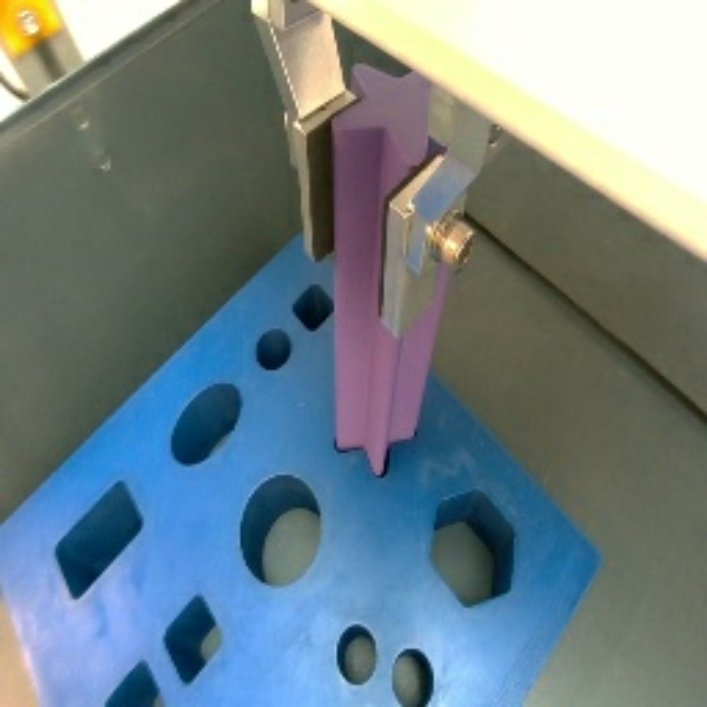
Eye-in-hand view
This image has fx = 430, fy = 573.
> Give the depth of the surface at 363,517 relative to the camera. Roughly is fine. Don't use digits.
Twenty-two centimetres.
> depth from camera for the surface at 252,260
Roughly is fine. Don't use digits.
Thirty-four centimetres.
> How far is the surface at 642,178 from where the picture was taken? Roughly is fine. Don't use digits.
Six centimetres.
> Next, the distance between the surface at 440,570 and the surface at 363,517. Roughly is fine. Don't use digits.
Six centimetres.
